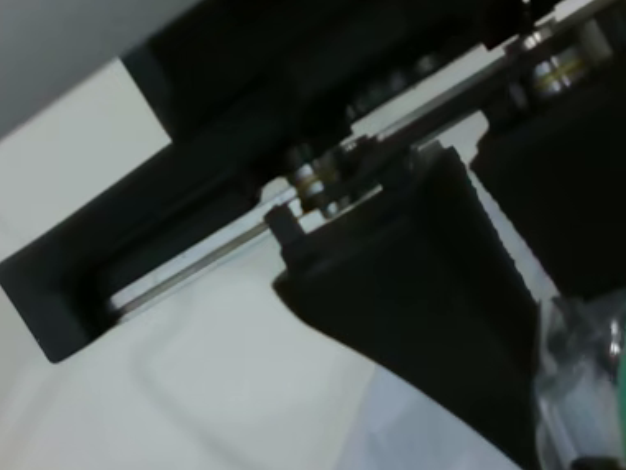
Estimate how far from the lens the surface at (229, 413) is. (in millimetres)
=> ~360 millimetres
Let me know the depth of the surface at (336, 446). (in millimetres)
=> ~340 millimetres
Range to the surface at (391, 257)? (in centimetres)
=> ~14.3 centimetres
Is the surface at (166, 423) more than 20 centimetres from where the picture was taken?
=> yes
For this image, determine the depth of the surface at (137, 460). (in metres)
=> ~0.367 metres
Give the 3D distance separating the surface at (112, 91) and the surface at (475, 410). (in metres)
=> ~0.332 metres
